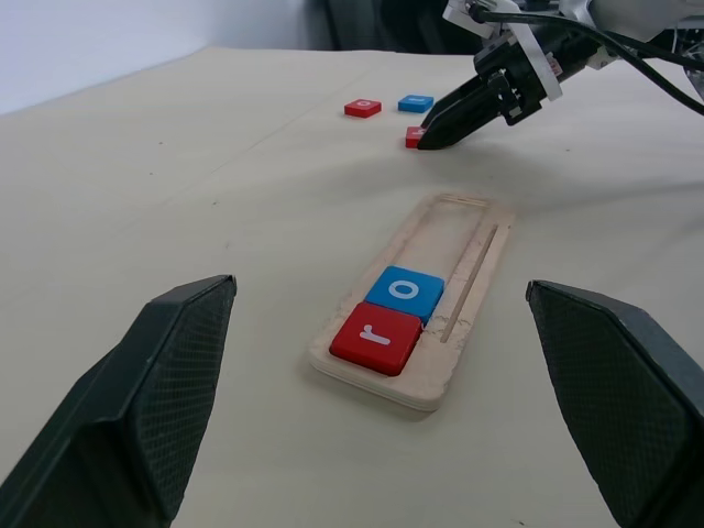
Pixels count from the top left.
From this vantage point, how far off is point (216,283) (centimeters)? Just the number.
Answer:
8.9
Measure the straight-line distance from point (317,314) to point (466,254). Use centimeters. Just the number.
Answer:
9.4
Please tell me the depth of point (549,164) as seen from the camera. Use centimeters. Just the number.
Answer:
34.7
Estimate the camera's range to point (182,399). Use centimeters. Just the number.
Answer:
7.0
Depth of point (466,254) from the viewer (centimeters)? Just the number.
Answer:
24.7
